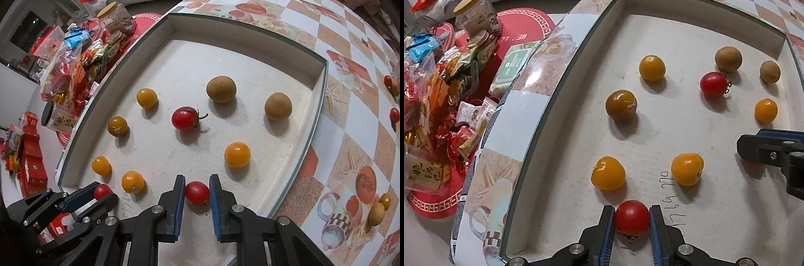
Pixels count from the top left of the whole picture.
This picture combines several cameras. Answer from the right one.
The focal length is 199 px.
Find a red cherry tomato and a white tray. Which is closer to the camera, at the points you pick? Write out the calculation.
Red cherry tomato: pixel (632, 217), depth ≈ 11.0 cm
White tray: pixel (792, 120), depth ≈ 15.2 cm
Comparison: 11.0 < 15.2
Closer: red cherry tomato
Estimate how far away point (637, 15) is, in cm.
18.9
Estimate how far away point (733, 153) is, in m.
0.143
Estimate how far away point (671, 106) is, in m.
0.152
